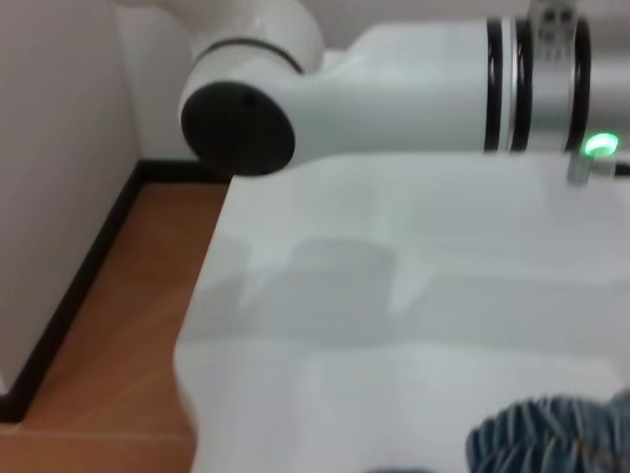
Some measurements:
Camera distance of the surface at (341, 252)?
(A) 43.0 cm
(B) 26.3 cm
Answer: A
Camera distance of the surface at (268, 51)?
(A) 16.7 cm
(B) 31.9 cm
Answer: B
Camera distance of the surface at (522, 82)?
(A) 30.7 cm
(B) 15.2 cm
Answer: A
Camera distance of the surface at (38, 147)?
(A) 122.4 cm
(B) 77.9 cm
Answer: A
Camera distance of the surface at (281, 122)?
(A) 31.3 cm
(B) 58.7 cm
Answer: A
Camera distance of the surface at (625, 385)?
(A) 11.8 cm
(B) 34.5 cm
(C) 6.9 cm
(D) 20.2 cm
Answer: B
